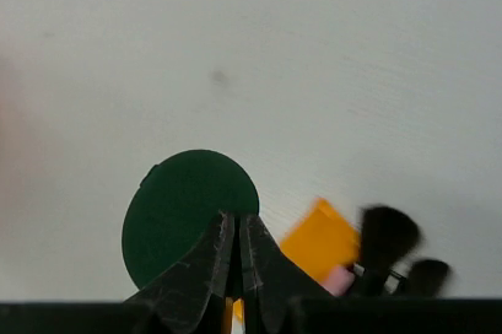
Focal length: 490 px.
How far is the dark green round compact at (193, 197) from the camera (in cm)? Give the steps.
Real span ≈ 4.6 cm
Edges: (122, 243), (241, 167)
Apparent span = √((241 - 122)² + (243 - 167)²) = 141 px
Distance from the camera = focal length · real span / apparent span = 490 · 4.6 / 141 = 16.0 cm
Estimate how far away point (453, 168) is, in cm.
29.1
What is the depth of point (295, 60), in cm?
35.2
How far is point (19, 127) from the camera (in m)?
0.424
